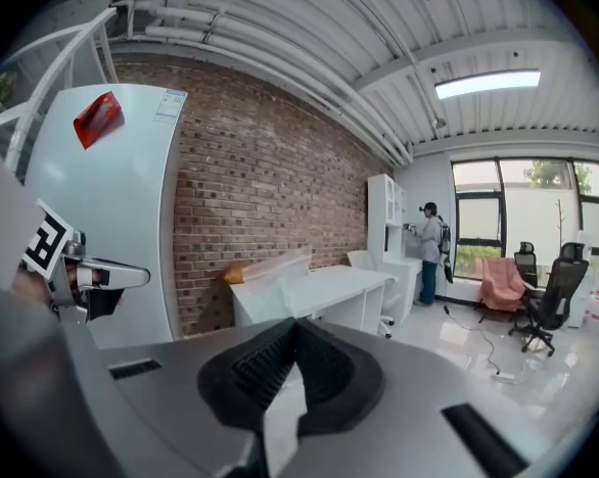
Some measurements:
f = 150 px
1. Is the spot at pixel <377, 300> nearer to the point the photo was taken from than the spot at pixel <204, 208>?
No
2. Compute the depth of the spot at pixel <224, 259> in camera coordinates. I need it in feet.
The camera sees the spot at pixel <224, 259> at a depth of 3.3 ft.
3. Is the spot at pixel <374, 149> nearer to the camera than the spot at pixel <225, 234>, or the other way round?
Of the spot at pixel <225, 234> and the spot at pixel <374, 149>, the one in front from the camera's view is the spot at pixel <225, 234>.
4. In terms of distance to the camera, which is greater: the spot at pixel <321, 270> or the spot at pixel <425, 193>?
Given the spot at pixel <321, 270> and the spot at pixel <425, 193>, the farther one from the lens is the spot at pixel <425, 193>.
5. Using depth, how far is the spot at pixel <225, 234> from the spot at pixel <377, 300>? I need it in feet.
As the crow flies, the spot at pixel <225, 234> to the spot at pixel <377, 300> is 4.5 ft.
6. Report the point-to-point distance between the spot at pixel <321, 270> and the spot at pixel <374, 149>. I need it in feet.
The spot at pixel <321, 270> and the spot at pixel <374, 149> sit about 7.5 ft from each other.
